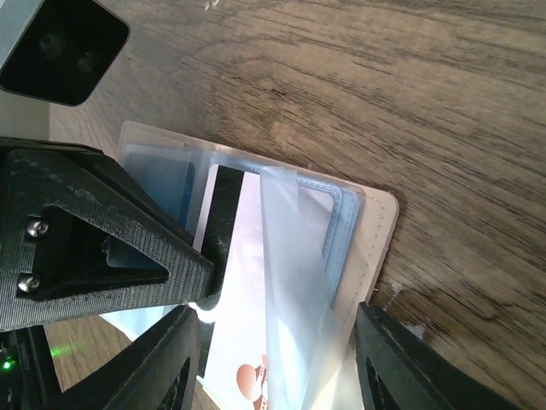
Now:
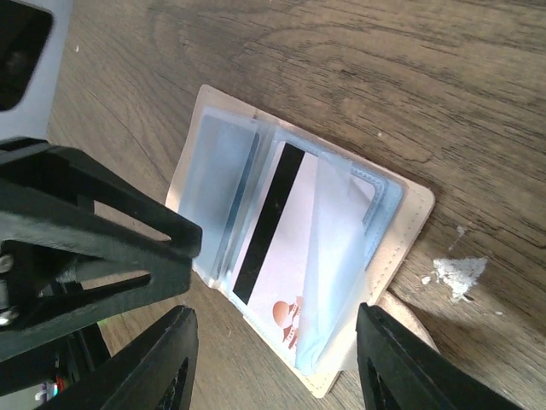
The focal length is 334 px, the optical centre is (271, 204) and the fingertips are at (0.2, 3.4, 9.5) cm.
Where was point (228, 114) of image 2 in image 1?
[155, 147]
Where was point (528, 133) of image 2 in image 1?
[469, 173]
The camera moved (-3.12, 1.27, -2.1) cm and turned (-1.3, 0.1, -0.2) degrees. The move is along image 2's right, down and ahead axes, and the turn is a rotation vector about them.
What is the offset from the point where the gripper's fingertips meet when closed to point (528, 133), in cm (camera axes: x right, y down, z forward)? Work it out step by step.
Same point in image 1: (469, 173)
Lens distortion: small
With the camera's turn undone = (469, 173) rotated by (1.3, -0.1, 0.2) degrees = (469, 166)
Disparity in x = 469 - 528 = -59 px
Pixels from centre = 469 - 271 = 198 px
Depth = (focal length · move right - pixels from centre · move ahead) / disparity = (334 · (-3.12) - 198 · (-2.1)) / (-59) = (-1042.08 - (-415.8)) / (-59) = -626.28 / (-59) = 10.6 cm
Right of the camera ≈ 8.3 cm
Down from the camera ≈ -2.3 cm
From the fingertips = (right, down, depth) - fingertips = (8.3, -2.3, 10.6) - (0.2, 3.4, 9.5) = (8.1, -5.7, 1.1) cm
Would closing now pinch that exact spot? no
